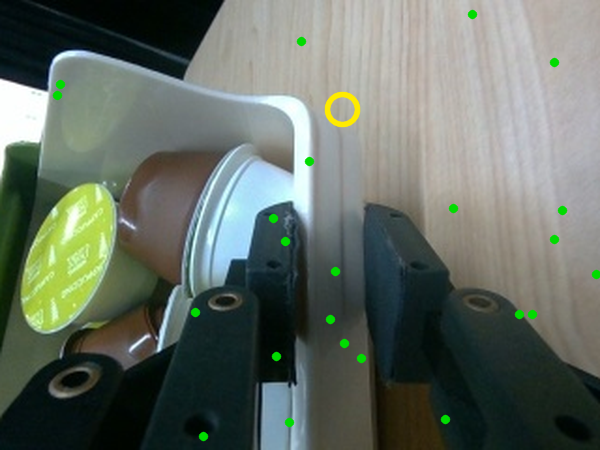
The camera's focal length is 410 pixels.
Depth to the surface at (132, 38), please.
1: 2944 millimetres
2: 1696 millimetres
2
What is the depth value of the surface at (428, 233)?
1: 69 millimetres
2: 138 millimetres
2
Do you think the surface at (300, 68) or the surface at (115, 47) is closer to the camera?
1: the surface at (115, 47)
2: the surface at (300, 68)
2
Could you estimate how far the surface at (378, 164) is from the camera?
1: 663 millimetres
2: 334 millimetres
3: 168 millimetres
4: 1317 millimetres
3
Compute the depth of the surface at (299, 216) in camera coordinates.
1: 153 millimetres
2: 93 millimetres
2
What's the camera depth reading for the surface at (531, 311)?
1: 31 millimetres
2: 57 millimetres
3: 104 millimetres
3
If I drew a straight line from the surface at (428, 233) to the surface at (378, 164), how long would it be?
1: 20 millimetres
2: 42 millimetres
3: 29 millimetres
2
